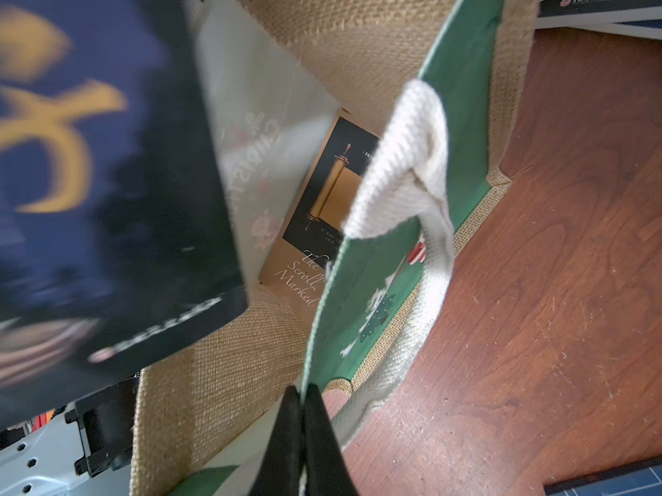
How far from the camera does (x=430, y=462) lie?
0.275 m

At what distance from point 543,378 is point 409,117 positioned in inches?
10.60

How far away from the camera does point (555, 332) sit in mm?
241

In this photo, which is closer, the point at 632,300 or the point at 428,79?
the point at 428,79

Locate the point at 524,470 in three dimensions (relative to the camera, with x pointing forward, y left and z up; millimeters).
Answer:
(246, -159, -173)

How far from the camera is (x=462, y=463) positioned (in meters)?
0.264

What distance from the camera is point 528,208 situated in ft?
0.827

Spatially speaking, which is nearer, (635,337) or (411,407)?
(635,337)

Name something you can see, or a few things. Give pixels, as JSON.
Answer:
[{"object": "canvas bag", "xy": [375, 265]}]

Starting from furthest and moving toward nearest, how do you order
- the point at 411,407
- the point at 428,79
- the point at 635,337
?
the point at 411,407 → the point at 635,337 → the point at 428,79

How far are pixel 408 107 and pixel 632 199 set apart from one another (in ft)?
0.867

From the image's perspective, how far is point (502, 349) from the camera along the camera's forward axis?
0.255 m

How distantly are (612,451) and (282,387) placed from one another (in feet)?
0.820

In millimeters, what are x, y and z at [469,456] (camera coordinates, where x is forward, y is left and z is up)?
(262, -123, -175)

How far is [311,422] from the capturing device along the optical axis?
0.247ft

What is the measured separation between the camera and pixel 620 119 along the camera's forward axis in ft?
0.759

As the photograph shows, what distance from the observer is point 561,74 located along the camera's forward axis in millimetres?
247

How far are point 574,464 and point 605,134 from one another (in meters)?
0.241
